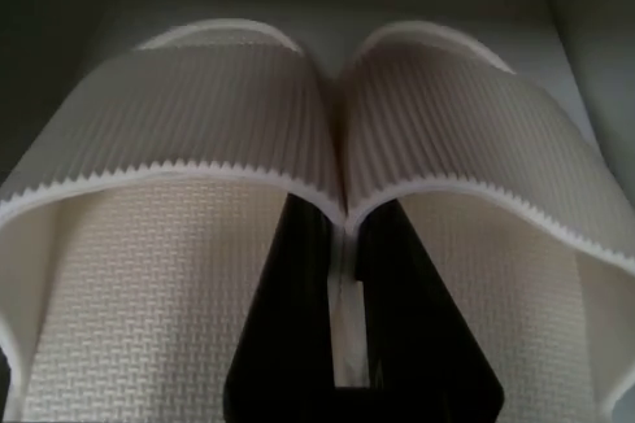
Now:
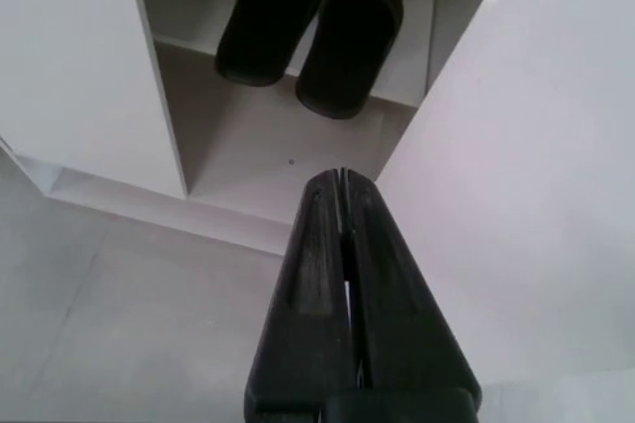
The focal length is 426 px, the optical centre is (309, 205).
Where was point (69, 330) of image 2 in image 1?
out of view
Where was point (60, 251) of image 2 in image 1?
out of view
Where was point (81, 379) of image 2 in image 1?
out of view
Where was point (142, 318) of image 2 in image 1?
out of view
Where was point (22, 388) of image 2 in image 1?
out of view
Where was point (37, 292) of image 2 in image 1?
out of view
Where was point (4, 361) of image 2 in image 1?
out of view
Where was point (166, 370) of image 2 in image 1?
out of view
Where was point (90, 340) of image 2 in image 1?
out of view
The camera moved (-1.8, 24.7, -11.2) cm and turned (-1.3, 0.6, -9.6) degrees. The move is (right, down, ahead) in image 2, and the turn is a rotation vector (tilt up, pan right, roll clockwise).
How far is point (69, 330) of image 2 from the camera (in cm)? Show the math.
Same point in image 1: out of view, so can't triangulate
Depth ~ 69.1 cm
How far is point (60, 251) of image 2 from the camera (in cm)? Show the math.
Same point in image 1: out of view, so can't triangulate
Depth ~ 74.2 cm
